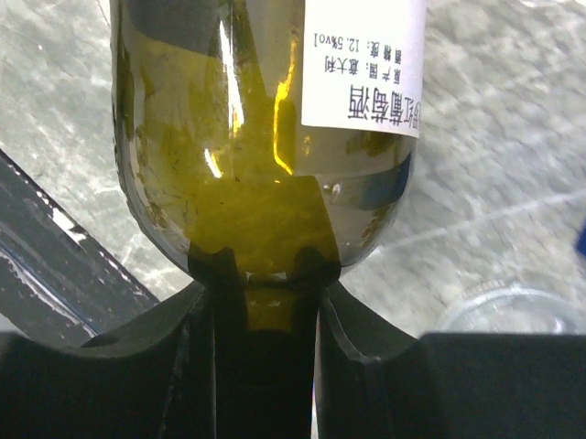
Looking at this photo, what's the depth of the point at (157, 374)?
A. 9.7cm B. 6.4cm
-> B
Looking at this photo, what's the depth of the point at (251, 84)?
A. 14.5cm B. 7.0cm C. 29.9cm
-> B
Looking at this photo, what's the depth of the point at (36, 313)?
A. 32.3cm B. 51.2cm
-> A
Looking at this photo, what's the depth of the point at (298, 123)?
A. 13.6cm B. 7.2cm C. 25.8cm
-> B
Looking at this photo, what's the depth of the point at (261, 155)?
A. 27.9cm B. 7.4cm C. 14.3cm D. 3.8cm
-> B
